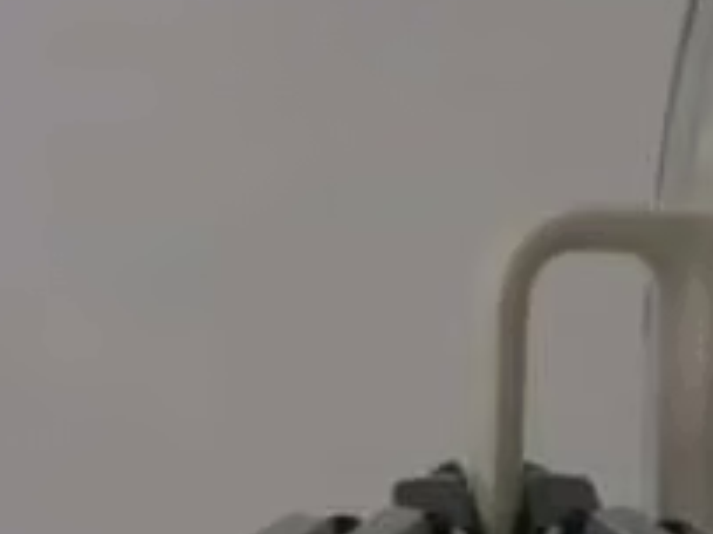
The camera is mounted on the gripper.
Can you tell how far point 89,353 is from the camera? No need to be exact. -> Looks like 57 centimetres.
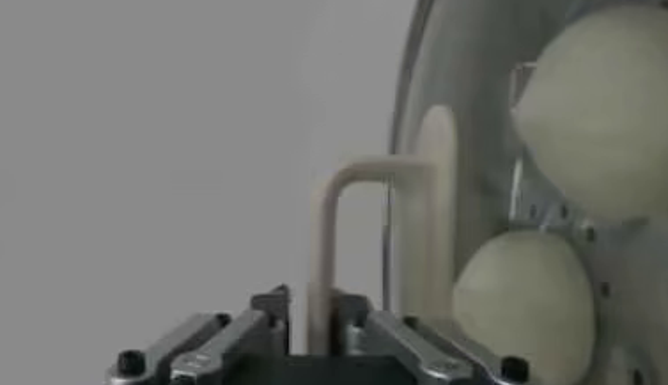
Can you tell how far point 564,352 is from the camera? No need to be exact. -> Looks like 24 centimetres.
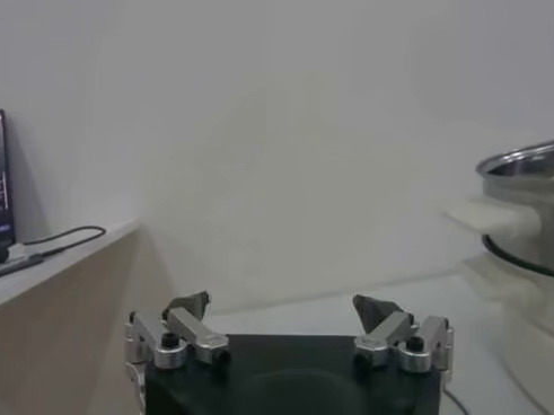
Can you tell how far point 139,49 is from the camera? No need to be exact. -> Looks like 64 centimetres.
